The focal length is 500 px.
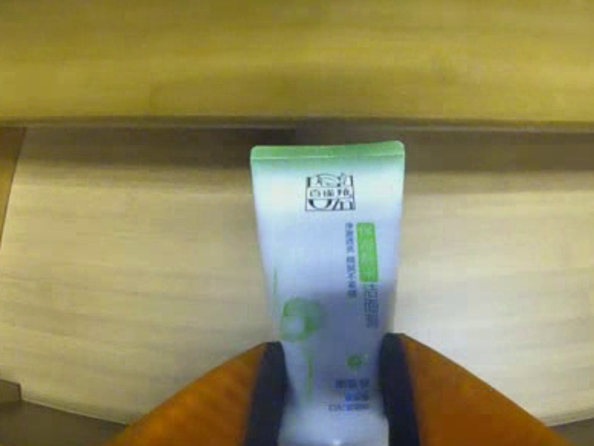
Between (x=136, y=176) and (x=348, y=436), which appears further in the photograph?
(x=136, y=176)

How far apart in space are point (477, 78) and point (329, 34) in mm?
79

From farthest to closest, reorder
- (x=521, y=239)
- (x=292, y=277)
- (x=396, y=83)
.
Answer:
(x=521, y=239), (x=396, y=83), (x=292, y=277)

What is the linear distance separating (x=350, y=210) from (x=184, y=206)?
0.229m

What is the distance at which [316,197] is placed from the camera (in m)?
0.138

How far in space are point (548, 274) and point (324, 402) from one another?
22.2 centimetres

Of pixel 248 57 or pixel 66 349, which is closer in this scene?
pixel 248 57

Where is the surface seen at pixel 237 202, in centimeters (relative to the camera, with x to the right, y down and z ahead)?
(-4.1, -1.6, 34.3)

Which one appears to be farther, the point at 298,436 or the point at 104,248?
the point at 104,248

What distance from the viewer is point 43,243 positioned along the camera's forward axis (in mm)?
345

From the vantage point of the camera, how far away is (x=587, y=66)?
0.718 feet

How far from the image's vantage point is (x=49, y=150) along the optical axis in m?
0.369

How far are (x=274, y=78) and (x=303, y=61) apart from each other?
0.058ft

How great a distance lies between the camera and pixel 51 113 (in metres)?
0.236

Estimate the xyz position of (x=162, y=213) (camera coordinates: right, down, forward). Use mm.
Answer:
(-95, -6, 347)

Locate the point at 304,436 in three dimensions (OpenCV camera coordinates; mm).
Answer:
(1, 80, 150)

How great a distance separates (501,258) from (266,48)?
0.697 feet

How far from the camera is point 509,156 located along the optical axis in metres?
0.336

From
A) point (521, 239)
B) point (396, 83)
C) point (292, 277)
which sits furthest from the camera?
point (521, 239)

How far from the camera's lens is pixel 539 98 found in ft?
0.708

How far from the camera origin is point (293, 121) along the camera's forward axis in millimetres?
225

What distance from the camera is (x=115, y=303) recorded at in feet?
1.077

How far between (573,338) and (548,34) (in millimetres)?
222
